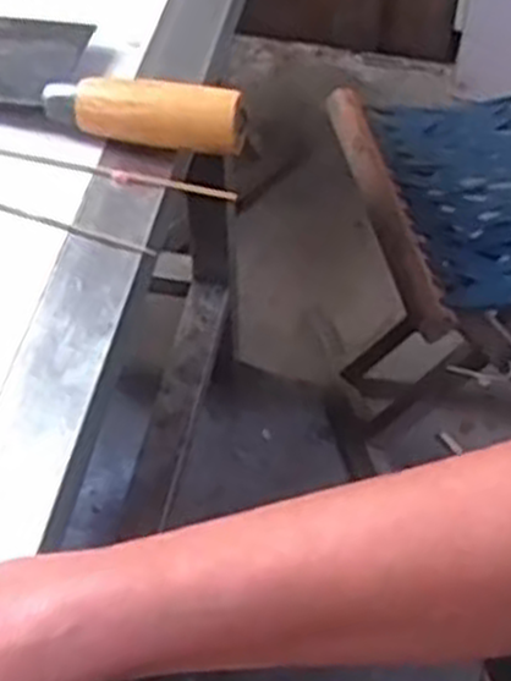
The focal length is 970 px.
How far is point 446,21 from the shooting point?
1496 mm

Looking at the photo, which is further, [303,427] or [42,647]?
[303,427]

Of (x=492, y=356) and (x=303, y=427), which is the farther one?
(x=303, y=427)

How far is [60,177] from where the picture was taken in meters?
0.510

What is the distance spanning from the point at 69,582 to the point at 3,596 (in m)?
0.020

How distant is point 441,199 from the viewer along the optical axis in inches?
34.08

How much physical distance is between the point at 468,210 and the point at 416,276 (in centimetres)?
11.4

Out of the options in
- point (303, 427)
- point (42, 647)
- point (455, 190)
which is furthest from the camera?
point (303, 427)

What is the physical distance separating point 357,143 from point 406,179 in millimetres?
59

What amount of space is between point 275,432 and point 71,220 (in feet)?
1.945

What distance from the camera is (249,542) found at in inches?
11.96

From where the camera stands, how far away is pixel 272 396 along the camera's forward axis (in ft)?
3.546

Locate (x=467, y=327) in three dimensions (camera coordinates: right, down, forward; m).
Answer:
(0.196, -0.011, 0.887)

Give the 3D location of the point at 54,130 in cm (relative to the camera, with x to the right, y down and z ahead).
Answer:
(-10.0, -10.4, 52.3)

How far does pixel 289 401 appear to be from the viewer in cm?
108.1

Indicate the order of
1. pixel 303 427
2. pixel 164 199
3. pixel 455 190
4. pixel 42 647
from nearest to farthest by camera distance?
pixel 42 647
pixel 164 199
pixel 455 190
pixel 303 427

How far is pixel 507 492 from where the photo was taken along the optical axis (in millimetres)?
301

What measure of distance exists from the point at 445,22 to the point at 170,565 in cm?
134.4

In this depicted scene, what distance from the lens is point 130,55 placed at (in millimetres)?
587

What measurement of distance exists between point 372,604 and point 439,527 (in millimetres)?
32

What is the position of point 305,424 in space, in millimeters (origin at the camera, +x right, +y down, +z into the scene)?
(55, 94, 1062)

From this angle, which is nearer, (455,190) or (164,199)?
(164,199)

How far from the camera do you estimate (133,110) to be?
0.508 m
